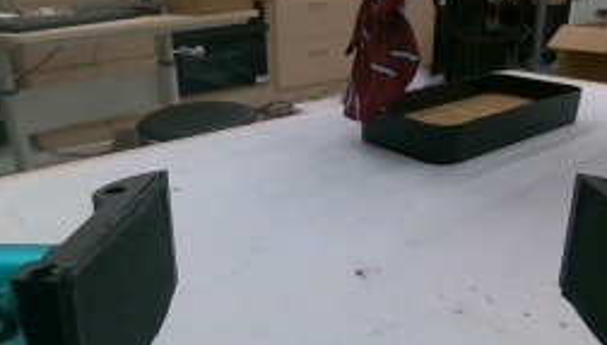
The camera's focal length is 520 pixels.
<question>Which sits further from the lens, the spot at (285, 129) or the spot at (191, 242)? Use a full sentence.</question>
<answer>When the spot at (191, 242) and the spot at (285, 129) are compared by camera distance, the farther is the spot at (285, 129).</answer>
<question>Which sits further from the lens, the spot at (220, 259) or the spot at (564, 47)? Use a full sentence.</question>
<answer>When the spot at (564, 47) and the spot at (220, 259) are compared by camera distance, the farther is the spot at (564, 47).</answer>
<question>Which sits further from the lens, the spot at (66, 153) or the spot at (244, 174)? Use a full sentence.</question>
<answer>When the spot at (244, 174) and the spot at (66, 153) are compared by camera distance, the farther is the spot at (66, 153).</answer>
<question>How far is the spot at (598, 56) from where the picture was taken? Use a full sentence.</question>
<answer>The spot at (598, 56) appears at a camera distance of 205.9 centimetres.</answer>
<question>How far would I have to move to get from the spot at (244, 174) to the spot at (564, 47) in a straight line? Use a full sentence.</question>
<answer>The real-world distance between the spot at (244, 174) and the spot at (564, 47) is approximately 208.6 centimetres.</answer>
